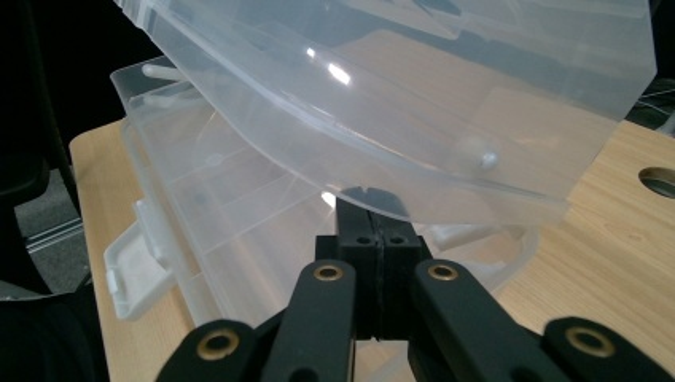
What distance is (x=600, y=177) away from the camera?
362 mm

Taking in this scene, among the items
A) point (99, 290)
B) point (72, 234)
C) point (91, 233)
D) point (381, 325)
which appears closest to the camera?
point (381, 325)

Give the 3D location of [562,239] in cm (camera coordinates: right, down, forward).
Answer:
(20.3, 4.4, 30.9)

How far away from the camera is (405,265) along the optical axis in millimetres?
80

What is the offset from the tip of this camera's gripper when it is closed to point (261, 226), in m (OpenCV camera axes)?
(-0.077, 0.026, 0.202)

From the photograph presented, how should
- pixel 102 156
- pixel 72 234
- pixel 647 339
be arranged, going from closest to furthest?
pixel 647 339, pixel 102 156, pixel 72 234

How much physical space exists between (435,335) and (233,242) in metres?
0.27

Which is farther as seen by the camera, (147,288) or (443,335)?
(147,288)

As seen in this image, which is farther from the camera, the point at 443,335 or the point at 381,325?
the point at 381,325

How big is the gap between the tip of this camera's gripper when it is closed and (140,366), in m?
0.24

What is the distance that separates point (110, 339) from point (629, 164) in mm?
527

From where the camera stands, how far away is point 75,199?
409 mm

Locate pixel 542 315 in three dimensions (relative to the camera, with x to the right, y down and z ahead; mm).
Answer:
(156, 95, 261)

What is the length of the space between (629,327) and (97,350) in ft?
1.44

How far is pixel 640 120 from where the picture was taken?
1.46 meters

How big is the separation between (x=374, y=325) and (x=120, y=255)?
237mm

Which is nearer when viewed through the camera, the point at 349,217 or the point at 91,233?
the point at 349,217

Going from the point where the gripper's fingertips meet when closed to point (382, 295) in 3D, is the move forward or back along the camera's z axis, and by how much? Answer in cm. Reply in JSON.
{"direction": "back", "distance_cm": 3.2}

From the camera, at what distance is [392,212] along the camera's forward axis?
4.12 inches

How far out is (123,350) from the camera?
26.5cm

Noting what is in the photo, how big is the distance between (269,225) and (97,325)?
20.3 centimetres

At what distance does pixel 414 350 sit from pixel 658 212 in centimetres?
37.8

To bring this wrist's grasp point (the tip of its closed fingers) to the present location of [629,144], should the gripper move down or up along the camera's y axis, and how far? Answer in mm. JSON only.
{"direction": "up", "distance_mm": 61}

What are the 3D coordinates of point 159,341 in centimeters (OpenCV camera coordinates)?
(-13.8, 11.8, 26.9)

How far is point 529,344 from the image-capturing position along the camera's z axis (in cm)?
5.1

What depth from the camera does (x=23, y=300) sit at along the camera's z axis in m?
0.34

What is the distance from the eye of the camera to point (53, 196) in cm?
135.9
